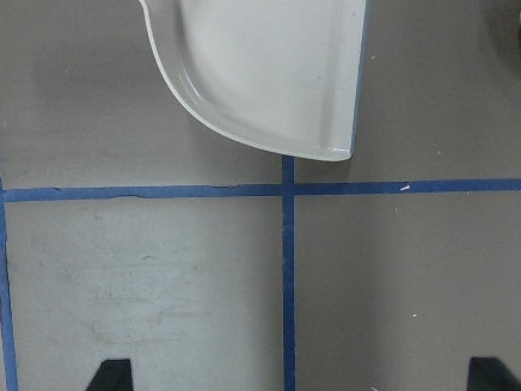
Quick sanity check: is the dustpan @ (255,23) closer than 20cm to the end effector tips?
no
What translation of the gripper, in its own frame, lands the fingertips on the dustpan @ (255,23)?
left: 2.3cm, up: 13.8cm, forward: 31.2cm
